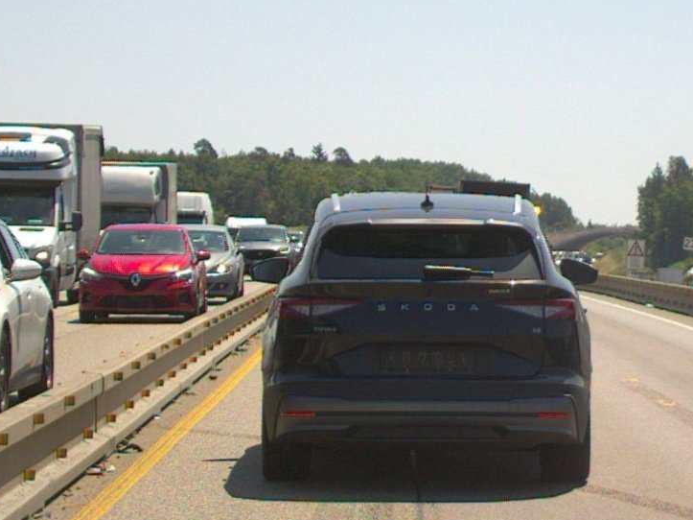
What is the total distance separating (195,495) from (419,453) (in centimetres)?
137

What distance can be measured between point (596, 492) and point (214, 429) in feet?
18.8

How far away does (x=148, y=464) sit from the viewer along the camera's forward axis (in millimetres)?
19807

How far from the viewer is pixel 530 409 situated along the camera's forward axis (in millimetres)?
16710

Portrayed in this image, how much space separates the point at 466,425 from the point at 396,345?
0.53 m

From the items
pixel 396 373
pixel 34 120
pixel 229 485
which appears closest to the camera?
pixel 396 373

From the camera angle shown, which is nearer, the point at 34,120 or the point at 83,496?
the point at 83,496

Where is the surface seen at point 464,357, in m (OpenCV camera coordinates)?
(0.60, 0.50, 16.79)

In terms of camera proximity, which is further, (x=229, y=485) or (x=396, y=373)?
(x=229, y=485)

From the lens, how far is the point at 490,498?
692 inches

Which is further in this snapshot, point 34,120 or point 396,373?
point 34,120

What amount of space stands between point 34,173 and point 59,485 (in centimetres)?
4091

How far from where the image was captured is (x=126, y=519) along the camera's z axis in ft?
53.4

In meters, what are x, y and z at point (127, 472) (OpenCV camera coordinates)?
(-1.25, 1.20, 18.81)

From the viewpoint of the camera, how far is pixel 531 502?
675 inches

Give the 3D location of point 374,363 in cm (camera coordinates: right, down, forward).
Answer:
(14, 53, 1685)

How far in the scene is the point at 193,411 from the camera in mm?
25031

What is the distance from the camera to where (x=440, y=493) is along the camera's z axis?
17.7 m

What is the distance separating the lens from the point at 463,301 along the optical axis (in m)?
16.7

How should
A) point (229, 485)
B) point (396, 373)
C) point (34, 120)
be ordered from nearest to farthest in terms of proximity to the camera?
point (396, 373), point (229, 485), point (34, 120)

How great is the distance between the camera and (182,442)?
2161cm

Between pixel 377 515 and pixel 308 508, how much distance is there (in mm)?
579

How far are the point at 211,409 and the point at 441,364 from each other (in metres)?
8.51
